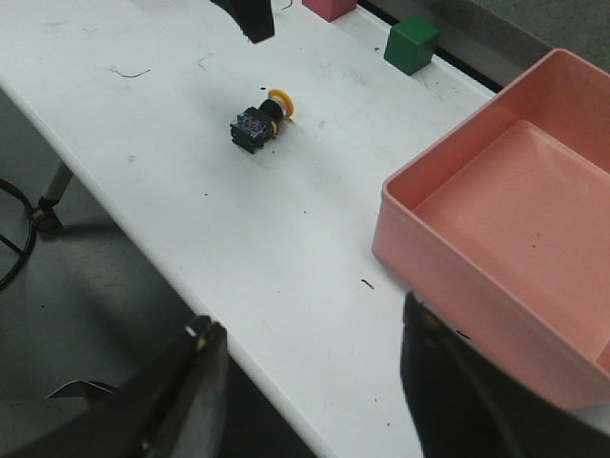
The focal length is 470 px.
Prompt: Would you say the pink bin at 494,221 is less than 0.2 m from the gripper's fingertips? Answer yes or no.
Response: No

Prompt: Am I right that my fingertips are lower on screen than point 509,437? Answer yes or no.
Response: No

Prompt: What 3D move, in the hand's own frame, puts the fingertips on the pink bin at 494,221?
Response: 0.199 m right, 0.110 m down, 0.375 m forward

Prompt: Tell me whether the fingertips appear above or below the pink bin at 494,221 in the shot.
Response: Below

